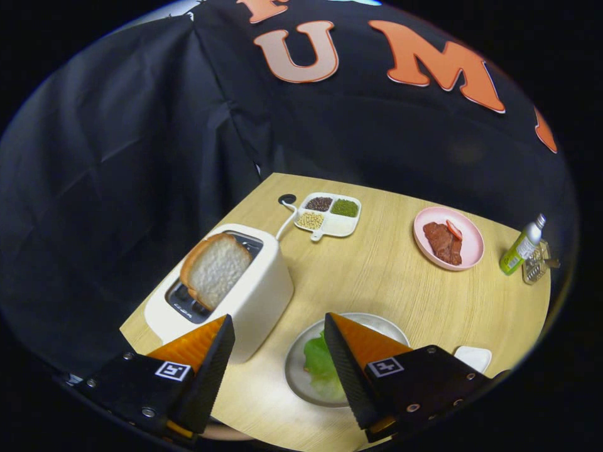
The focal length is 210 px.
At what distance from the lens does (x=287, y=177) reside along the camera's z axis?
2.478 ft

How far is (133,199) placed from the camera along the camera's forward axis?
608 millimetres

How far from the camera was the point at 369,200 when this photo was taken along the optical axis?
1.926ft

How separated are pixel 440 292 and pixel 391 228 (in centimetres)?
22.2

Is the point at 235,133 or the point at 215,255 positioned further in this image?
the point at 235,133

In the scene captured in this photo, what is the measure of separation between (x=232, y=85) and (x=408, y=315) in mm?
1093

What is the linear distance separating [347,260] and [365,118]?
510 mm

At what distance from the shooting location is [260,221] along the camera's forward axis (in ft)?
1.878

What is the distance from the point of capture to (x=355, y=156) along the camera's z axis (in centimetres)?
69.8

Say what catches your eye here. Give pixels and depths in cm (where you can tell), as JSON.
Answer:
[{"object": "green bottle", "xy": [521, 248]}, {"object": "small white dish", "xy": [473, 358]}, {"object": "cream toaster", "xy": [247, 295], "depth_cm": 22.0}, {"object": "grey plate", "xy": [295, 370], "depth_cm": 24.8}, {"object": "pink plate", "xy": [451, 238], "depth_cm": 38.5}]

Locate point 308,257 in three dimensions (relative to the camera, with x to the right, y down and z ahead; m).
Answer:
(0.017, 0.079, 0.455)

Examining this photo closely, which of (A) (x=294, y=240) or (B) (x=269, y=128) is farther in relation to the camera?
(B) (x=269, y=128)

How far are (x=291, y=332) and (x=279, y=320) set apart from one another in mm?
36

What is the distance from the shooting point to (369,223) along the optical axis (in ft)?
1.687

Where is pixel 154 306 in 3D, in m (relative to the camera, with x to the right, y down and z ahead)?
(-0.197, 0.125, 0.208)

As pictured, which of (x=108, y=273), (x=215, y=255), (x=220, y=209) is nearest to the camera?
(x=215, y=255)

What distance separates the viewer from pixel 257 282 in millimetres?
233

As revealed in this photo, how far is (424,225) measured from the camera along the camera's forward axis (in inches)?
18.36
